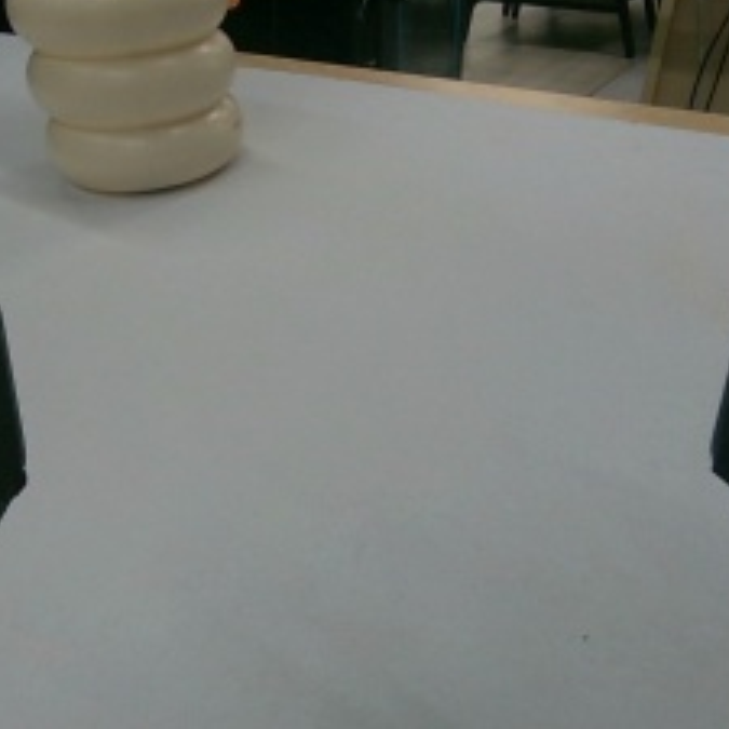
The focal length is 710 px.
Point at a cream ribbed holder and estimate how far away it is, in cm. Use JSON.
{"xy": [134, 56], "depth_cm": 31.8}
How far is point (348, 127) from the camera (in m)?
0.424
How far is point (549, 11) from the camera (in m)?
3.980
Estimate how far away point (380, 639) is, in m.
0.152
